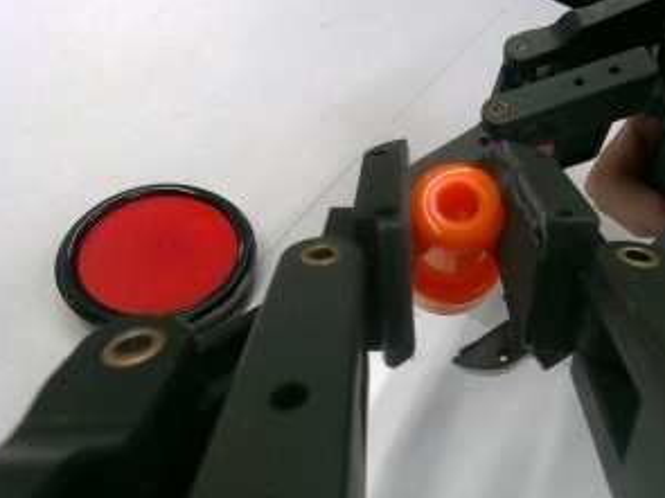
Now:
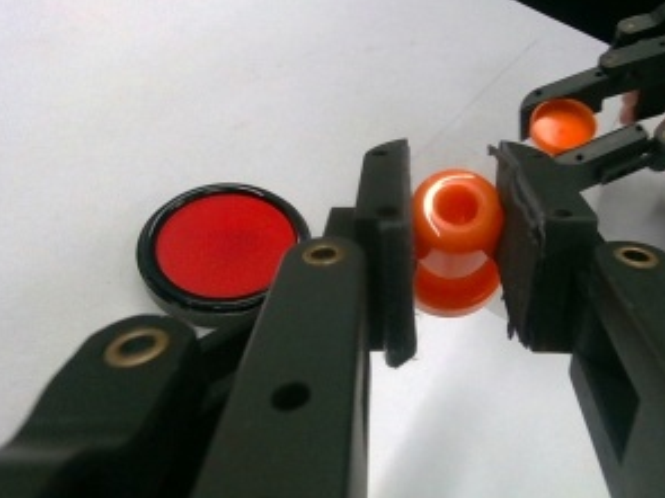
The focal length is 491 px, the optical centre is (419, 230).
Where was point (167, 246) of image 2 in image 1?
[92, 259]
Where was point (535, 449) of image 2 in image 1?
[503, 457]
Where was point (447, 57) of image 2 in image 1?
[407, 31]
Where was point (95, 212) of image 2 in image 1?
[11, 223]
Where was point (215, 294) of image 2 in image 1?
[147, 311]
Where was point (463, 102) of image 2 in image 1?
[424, 80]
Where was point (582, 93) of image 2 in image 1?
moved
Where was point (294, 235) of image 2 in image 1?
[236, 239]
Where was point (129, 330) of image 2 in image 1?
on the gripper
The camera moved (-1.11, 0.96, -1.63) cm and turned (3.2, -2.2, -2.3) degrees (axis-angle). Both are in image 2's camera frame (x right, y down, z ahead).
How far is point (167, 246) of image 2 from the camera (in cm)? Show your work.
Match in image 1: (92, 259)
Lens distortion: small
Corrected for the turn = (92, 259) rotated by (-3.2, 2.2, 2.3) degrees = (116, 273)
Shift in x = 116 - 167 = -51 px
Pixels from centre = 116 - 419 = -303 px
Depth = (focal length · move right - pixels from centre · move ahead) / shift = (491 · (-1.11) - (-303) · (-1.63)) / (-51) = (-545.01 - 493.89) / (-51) = -1038.9 / (-51) = 20.4 cm
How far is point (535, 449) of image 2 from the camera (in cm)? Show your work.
Match in image 1: (503, 457)
Lens distortion: small
Corrected for the turn = (503, 457) rotated by (-3.2, 2.2, 2.3) degrees = (515, 497)
Shift in y = 497 - 449 = 48 px
Pixels from centre = 497 - 230 = 267 px
Depth = (focal length · move down - pixels from centre · move ahead) / shift = (491 · 0.96 - 267 · (-1.63)) / 48 = (471.36 - (-435.21)) / 48 = 906.57 / 48 = 18.9 cm
